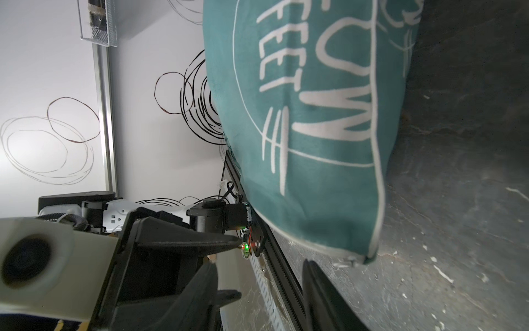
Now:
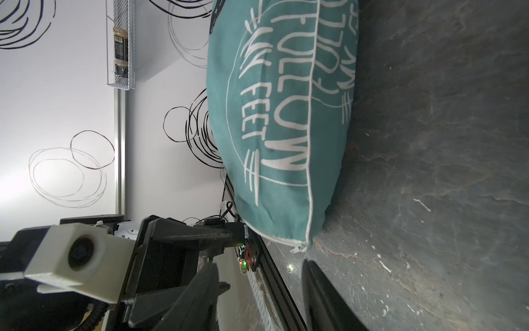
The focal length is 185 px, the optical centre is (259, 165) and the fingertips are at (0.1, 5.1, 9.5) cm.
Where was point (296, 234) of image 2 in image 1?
[349, 242]
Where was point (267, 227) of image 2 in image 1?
[299, 228]
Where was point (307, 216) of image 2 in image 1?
[374, 217]
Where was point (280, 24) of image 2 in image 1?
out of view
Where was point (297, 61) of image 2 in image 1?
out of view
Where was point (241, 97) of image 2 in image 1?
[258, 26]
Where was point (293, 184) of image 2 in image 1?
[349, 163]
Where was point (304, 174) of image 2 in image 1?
[368, 147]
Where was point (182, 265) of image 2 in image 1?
[177, 270]
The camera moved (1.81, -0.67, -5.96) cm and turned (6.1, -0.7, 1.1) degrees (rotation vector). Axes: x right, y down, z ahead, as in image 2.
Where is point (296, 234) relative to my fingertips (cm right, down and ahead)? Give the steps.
Same point in image 1: (349, 242)
Lens distortion: small
Corrected for the turn = (349, 242) rotated by (-6.1, 0.7, -1.1) degrees = (358, 265)
Parallax in x = 358 − 296 = 62 px
Pixels from centre = 358 − 259 = 99 px
Depth = (focal length × move right − pixels from centre × move ahead) / parallax = (185 × 1.81 − 99 × (-5.96)) / 62 = (334.85 − (-590.04)) / 62 = 924.89 / 62 = 14.9 cm
Right of the camera ≈ 2.9 cm
Down from the camera ≈ 5.2 cm
Offset = (right, down, depth) − fingertips = (2.9, 5.2, 14.9) − (0.1, 5.1, 9.5) = (2.8, 0.1, 5.4) cm
Would closing now pinch that exact spot? no
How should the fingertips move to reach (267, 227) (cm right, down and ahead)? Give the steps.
Same point in image 1: (299, 228)
Lens distortion: small
Corrected for the turn = (299, 228) rotated by (-6.1, 0.7, -1.1) degrees = (305, 250)
Parallax in x = 305 − 267 = 38 px
Pixels from centre = 305 − 259 = 46 px
Depth = (focal length × move right − pixels from centre × move ahead) / parallax = (185 × 1.81 − 46 × (-5.96)) / 38 = (334.85 − (-274.16)) / 38 = 609.01 / 38 = 16.0 cm
Right of the camera ≈ 0.7 cm
Down from the camera ≈ 5.0 cm
Offset = (right, down, depth) − fingertips = (0.7, 5.0, 16.0) − (0.1, 5.1, 9.5) = (0.6, -0.1, 6.5) cm
Would closing now pinch that exact spot? no
